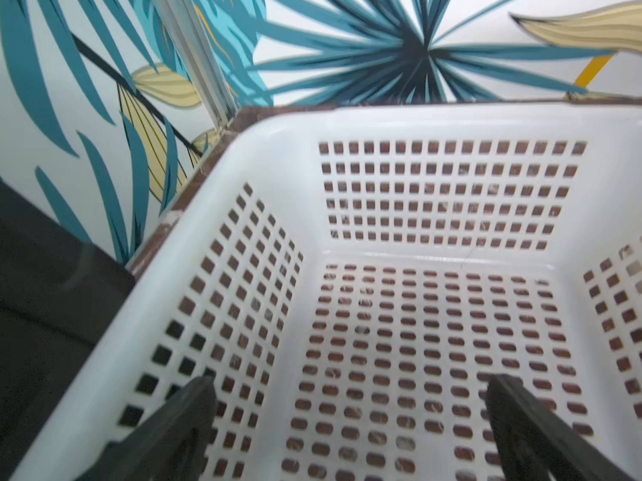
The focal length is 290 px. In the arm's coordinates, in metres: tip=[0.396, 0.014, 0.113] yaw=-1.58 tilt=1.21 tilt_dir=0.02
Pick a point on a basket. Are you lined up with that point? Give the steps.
Basket: pixel (394, 253)
Spot straight below the gripper: (362, 437)
Gap right in the image ≈ 0.031 m
Gap up in the image ≈ 0.118 m
Image right, in the arm's axes = (cos(yaw), sin(yaw)) = (cos(-1.58), sin(-1.58)) = (-0.009, -1.000)
Image up, in the arm's axes = (-sin(yaw), cos(yaw)) = (1.000, -0.009)
Move = gap right × image right + gap up × image up = 0.031 × (-0.009, -1.000) + 0.118 × (1.000, -0.009) = (0.118, -0.032) m
New position = tip + move = (0.396, 0.014) + (0.118, -0.032) = (0.514, -0.018) m
Distance to move = √(0.118² + (-0.032)²) = 0.122 m
Lined up (within 0.02 m)? 0.122 ≥ 0.02, so no
